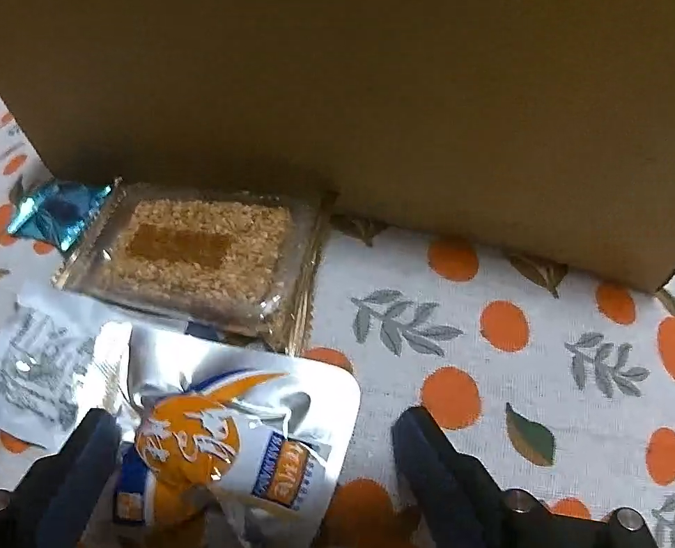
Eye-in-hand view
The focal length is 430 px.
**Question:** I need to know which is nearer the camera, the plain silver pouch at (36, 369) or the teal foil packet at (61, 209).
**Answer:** Closer: the plain silver pouch

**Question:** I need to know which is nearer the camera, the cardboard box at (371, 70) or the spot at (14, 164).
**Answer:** Closer: the cardboard box at (371, 70)

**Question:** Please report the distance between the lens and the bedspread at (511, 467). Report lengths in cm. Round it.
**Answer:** Somewhere near 11 centimeters.

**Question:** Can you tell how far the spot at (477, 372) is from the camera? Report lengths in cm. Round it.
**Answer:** 13 centimeters.

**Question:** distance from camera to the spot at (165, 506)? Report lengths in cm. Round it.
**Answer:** It's 10 centimeters away.

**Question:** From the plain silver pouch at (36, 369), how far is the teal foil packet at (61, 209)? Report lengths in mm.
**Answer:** I get 88 millimeters.

